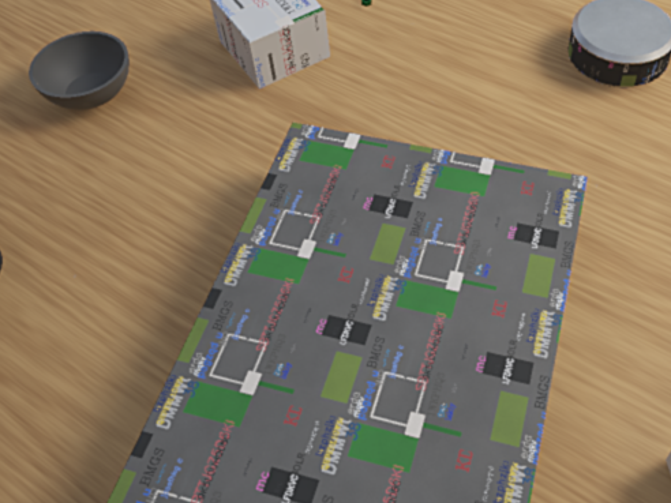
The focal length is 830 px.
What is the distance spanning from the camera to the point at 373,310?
0.505 metres

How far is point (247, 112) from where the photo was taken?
27.10 inches

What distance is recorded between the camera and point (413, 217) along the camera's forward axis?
1.781 ft

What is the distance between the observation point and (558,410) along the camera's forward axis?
20.22 inches

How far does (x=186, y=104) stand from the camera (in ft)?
2.296

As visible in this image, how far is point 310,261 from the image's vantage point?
0.530 metres

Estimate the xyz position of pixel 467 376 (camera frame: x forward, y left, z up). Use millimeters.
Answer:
(474, -75, -71)

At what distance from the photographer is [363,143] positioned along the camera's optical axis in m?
0.585

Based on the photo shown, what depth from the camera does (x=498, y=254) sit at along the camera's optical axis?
1.707 ft

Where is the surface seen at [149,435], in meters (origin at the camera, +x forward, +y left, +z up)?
(0.471, 0.103, -0.101)

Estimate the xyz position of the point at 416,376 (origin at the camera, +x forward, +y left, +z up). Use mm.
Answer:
(477, -47, -72)

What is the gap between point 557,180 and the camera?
55.1 centimetres

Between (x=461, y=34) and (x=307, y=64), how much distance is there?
0.462ft
